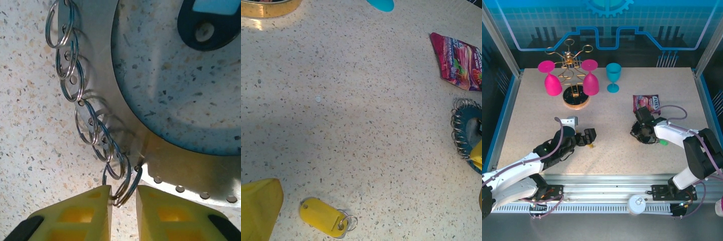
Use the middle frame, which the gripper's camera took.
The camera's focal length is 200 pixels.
Q1. Estimate the actual length of the yellow key seen at (321, 216). Roughly is fine.
A1. 57mm

